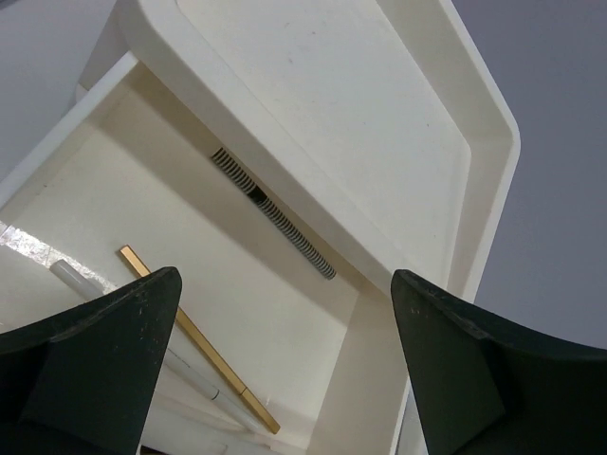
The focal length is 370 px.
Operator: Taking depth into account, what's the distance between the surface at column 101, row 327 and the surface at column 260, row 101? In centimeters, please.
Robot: The distance is about 12.8 cm.
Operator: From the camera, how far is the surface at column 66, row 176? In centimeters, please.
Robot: About 18.8 cm.
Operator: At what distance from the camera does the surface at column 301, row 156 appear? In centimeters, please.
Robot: I'd estimate 17.6 cm.
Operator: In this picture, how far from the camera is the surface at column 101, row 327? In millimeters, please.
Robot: Roughly 91 mm from the viewpoint.
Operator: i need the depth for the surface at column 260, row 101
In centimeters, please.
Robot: Around 18.0 cm.
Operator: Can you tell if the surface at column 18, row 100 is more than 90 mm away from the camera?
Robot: yes
